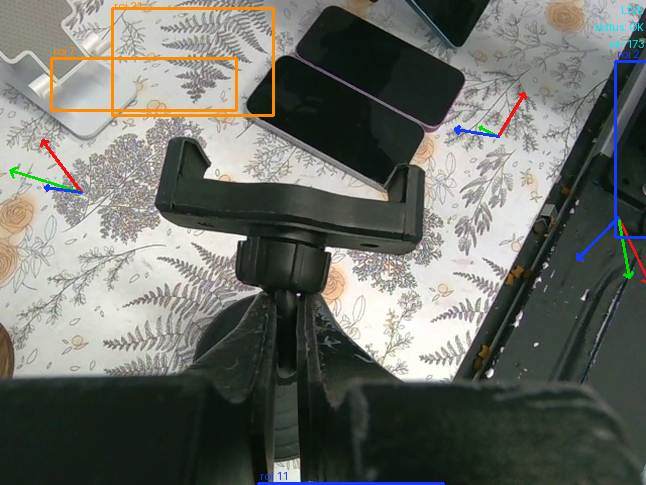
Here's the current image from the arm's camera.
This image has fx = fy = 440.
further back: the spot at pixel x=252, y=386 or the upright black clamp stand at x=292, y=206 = upright black clamp stand at x=292, y=206
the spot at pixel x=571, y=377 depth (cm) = 33
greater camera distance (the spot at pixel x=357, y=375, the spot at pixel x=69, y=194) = spot at pixel x=69, y=194
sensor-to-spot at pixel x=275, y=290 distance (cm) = 13
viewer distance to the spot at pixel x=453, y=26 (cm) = 41
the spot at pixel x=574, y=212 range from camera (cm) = 37
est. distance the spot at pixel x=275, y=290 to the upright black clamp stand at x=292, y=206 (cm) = 3
